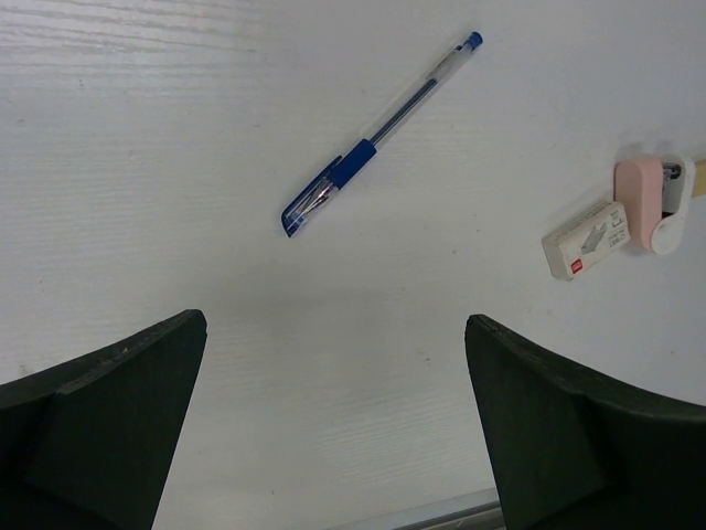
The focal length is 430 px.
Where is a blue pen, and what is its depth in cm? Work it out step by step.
Position in the image: (342, 170)
Edges: (284, 228), (478, 33)
Span in pixels = √((478 - 284)² + (228 - 33)²) = 275 px
Real span ≈ 14.6 cm
Depth = focal length × real span / span in pixels = 430 × 14.6 / 275 = 22.8 cm
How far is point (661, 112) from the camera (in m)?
0.28
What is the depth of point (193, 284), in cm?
22.6
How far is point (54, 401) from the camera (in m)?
0.07
